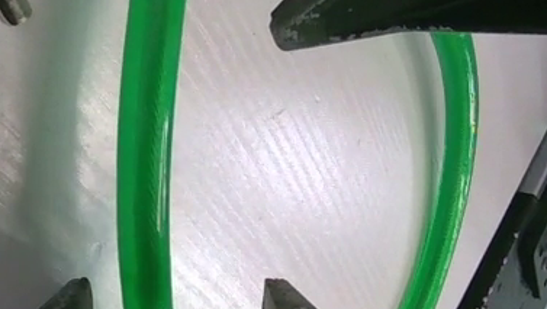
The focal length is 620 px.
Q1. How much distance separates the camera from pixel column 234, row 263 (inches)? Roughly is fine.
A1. 7 in

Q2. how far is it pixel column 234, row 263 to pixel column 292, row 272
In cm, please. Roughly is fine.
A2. 3 cm

